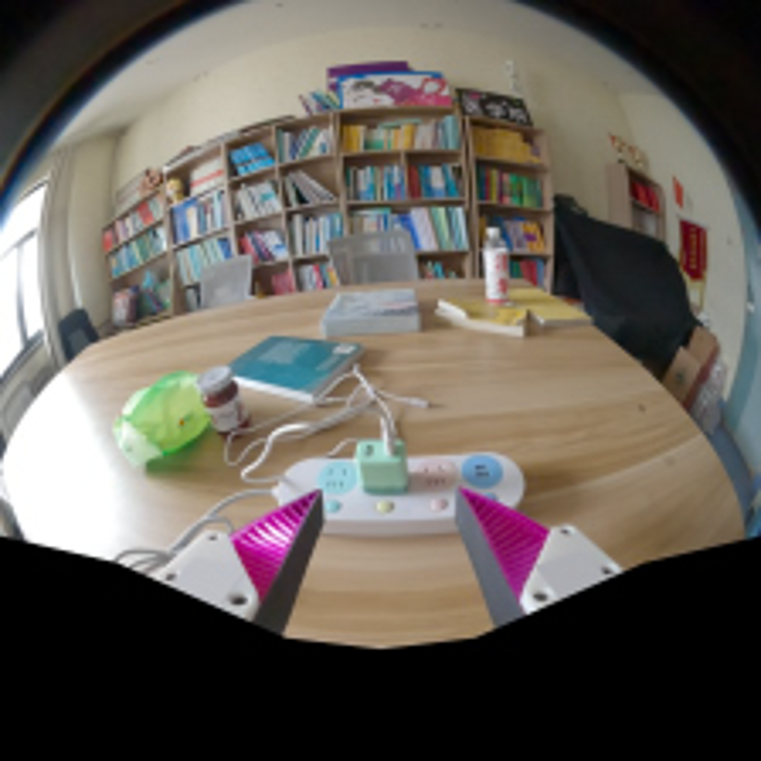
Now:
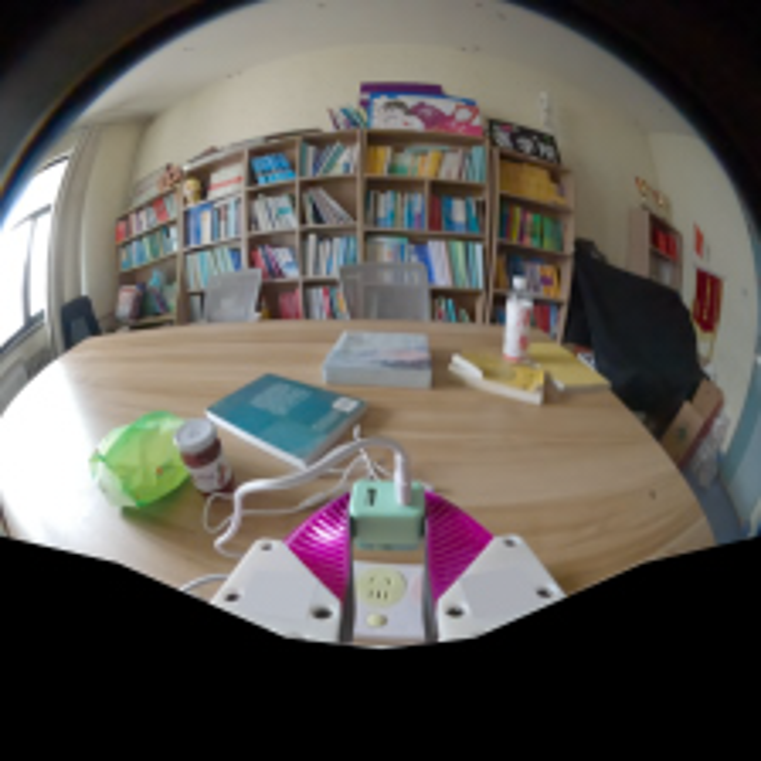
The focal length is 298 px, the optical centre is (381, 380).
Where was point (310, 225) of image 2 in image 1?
[295, 207]
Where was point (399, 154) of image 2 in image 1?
[372, 131]
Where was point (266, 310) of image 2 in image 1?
[260, 293]
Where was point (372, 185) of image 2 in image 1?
[349, 162]
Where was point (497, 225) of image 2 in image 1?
[476, 188]
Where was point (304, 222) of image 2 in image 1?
[288, 205]
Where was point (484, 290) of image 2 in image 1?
[469, 250]
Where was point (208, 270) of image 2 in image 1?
[200, 262]
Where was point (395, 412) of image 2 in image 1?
[390, 352]
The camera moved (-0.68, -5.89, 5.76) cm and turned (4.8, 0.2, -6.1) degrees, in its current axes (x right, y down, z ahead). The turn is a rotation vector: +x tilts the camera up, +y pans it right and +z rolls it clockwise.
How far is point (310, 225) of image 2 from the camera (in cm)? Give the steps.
Same point in image 1: (295, 207)
Lens distortion: too large to triangulate
Depth by eye ~ 166.8 cm
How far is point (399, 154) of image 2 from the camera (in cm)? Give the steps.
Same point in image 1: (372, 131)
Lens distortion: too large to triangulate
Depth by eye ~ 150.1 cm
